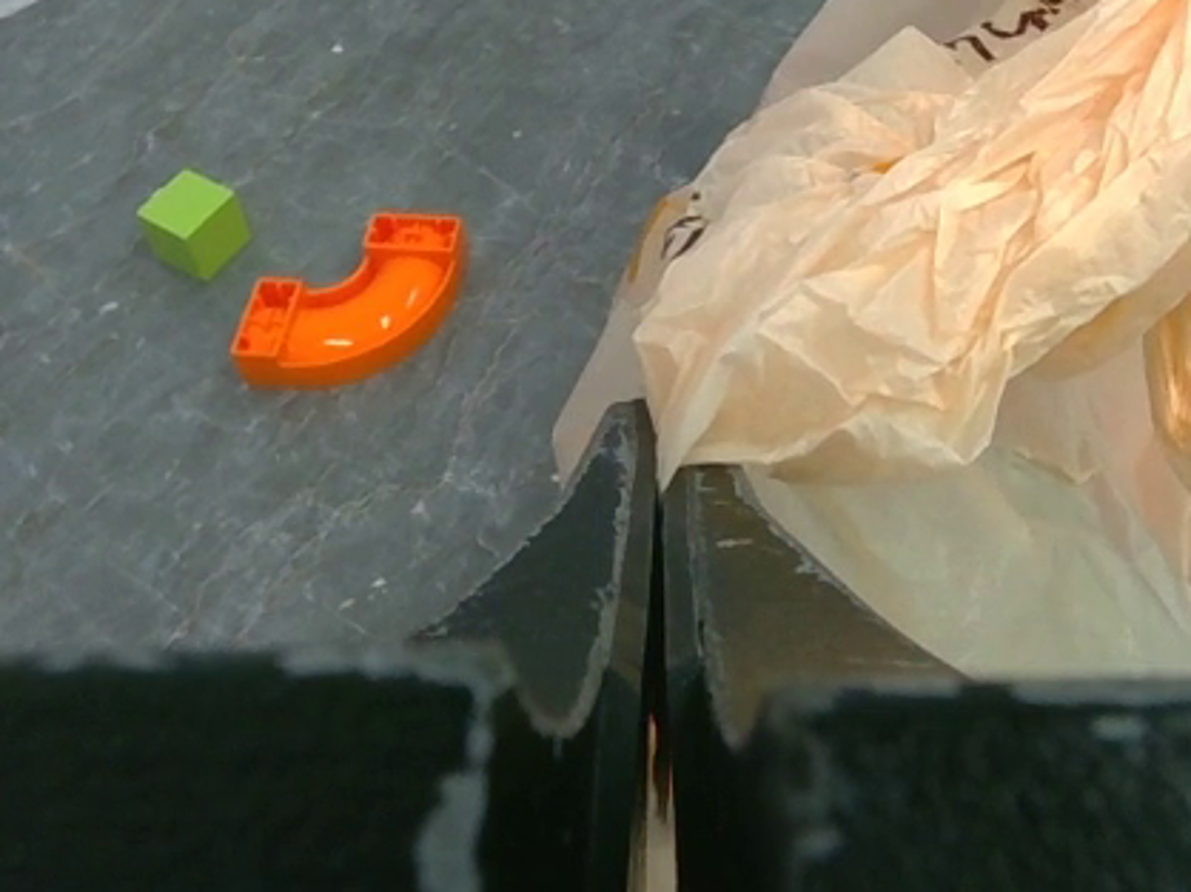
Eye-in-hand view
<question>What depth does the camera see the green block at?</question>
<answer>Estimated at 42.5 cm.</answer>
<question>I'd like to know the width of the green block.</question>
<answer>Just about 3.4 cm.</answer>
